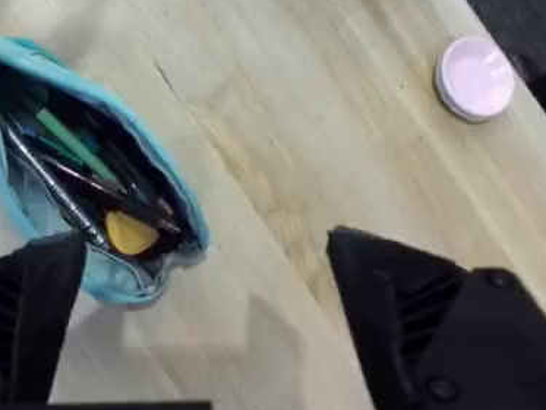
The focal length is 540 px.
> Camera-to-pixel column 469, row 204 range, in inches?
20.9
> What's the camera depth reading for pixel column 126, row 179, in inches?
15.5
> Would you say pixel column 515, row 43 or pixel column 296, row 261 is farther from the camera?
pixel column 515, row 43
